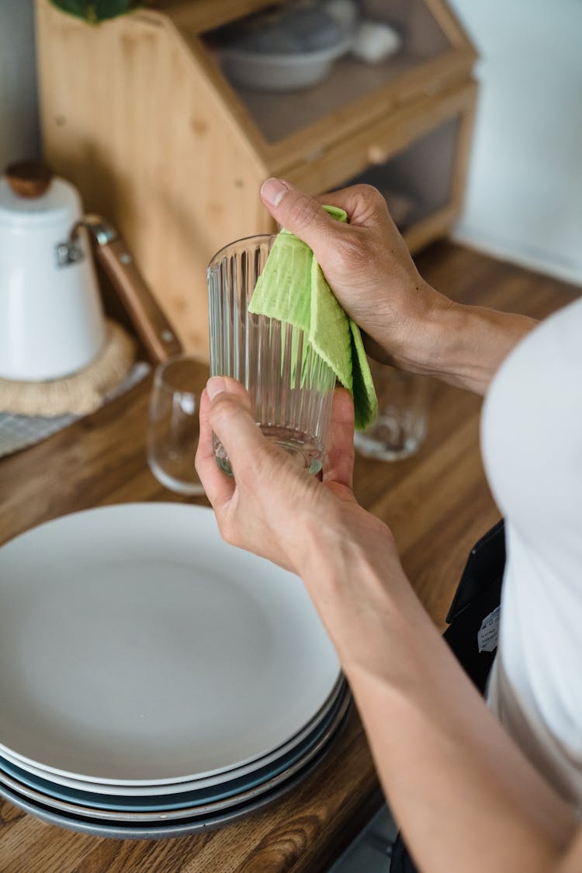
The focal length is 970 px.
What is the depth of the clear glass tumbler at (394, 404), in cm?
104.5
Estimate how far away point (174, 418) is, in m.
0.955
